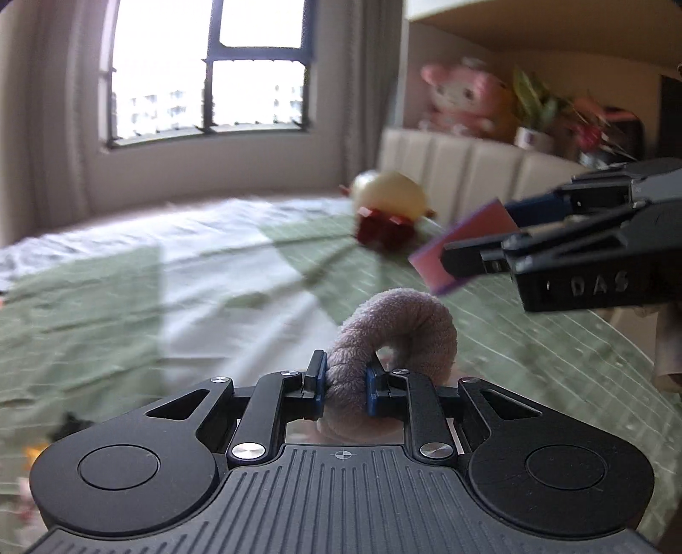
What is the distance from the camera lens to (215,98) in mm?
1654

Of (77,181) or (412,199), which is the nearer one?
(412,199)

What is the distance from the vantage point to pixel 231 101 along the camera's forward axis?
1702mm

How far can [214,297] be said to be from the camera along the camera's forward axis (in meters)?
0.590

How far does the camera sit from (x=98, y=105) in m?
1.277

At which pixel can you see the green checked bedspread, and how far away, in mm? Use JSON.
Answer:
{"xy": [107, 298], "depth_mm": 556}

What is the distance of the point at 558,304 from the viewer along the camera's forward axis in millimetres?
96

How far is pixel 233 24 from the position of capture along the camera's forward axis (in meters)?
1.445

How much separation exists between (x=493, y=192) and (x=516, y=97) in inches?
30.73

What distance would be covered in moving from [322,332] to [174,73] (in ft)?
6.438

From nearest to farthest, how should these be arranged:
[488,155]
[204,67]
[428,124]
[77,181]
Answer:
[488,155]
[428,124]
[77,181]
[204,67]

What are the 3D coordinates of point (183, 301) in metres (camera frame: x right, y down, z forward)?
(-0.314, 0.036, 0.575)

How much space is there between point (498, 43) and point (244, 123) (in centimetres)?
156.4

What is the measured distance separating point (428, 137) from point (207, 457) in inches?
45.94

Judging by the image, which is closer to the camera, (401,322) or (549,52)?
(401,322)

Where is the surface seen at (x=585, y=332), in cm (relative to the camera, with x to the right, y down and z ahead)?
(49.1, 9.9, 50.1)

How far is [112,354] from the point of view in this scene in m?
0.417

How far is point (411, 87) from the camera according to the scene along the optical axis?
119.0 centimetres
